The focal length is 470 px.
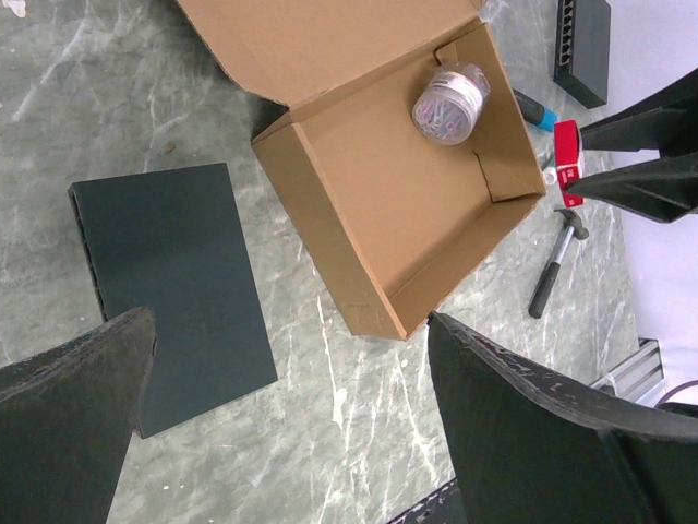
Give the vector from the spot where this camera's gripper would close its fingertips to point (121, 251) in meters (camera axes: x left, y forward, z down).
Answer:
(0.118, 0.124, -0.025)

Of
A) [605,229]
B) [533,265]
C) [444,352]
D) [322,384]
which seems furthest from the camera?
[605,229]

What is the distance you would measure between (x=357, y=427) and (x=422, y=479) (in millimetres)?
103

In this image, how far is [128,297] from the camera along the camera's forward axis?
27.3 cm

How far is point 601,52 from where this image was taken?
70.3 centimetres

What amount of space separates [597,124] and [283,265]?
0.844ft

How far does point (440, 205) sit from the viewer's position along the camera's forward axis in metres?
0.49

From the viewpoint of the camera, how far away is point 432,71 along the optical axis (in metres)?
0.50

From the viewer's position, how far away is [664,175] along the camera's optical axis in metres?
0.33

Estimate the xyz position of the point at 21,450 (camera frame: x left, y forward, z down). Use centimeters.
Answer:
(5.7, 7.6, 3.3)

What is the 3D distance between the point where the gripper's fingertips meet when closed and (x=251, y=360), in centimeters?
18.8

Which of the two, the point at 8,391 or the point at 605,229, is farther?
the point at 605,229

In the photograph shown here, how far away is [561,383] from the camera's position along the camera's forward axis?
0.305ft

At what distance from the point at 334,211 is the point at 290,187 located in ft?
0.15

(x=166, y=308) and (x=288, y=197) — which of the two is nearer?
(x=166, y=308)

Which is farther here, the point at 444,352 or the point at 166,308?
the point at 166,308

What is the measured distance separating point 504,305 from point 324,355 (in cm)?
26.1

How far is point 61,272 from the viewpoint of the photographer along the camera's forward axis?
0.27 meters

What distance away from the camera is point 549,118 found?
2.033 feet

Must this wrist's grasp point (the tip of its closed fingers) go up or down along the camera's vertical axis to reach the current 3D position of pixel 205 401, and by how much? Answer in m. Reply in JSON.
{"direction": "down", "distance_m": 0.073}

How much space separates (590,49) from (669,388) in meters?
0.56

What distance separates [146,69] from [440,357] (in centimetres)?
28.8

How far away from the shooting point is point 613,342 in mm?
732

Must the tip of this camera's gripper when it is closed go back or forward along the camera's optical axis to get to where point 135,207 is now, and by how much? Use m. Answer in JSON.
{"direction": "forward", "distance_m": 0.131}

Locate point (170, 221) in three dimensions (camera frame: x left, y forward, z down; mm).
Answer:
(114, 292, -26)

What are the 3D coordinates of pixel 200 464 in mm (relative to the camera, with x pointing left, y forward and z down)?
(104, 320, 142)

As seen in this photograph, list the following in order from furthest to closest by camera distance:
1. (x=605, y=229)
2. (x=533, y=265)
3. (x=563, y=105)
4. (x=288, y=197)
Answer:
(x=605, y=229)
(x=563, y=105)
(x=533, y=265)
(x=288, y=197)
